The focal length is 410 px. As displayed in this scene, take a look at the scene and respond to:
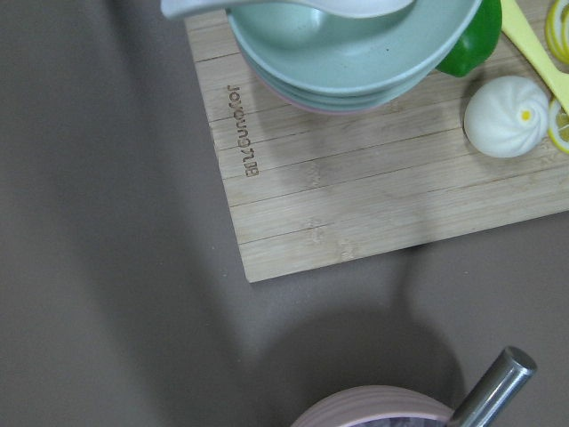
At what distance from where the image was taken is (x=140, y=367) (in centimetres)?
35.3

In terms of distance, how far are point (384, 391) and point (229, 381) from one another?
13.4 centimetres

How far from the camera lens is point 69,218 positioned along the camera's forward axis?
33.6cm

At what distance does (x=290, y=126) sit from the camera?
12.52 inches

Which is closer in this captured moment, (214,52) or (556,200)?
(214,52)

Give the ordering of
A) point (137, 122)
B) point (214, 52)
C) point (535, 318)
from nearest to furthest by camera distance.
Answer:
point (214, 52)
point (137, 122)
point (535, 318)

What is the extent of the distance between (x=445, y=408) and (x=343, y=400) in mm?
72

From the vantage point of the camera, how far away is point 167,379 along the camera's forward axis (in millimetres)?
355

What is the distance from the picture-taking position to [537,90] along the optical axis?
0.294m

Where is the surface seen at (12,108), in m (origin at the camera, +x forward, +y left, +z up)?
(0.324, 0.216, 0.082)

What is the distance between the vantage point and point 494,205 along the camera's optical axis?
1.097 feet

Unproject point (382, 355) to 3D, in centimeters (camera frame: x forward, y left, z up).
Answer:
(36.1, -8.5, -12.6)

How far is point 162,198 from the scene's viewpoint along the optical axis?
1.106ft

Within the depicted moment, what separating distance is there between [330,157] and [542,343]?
0.839 feet

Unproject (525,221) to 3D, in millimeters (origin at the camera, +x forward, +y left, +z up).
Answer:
(351, -205, -8)

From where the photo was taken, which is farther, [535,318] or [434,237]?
[535,318]

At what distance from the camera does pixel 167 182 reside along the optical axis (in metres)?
0.336

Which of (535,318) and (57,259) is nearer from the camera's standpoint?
(57,259)

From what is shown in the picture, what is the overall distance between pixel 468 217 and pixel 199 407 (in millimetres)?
281

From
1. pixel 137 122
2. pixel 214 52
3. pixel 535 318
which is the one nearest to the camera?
pixel 214 52

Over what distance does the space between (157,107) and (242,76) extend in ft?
0.241

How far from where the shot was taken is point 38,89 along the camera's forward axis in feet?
1.060
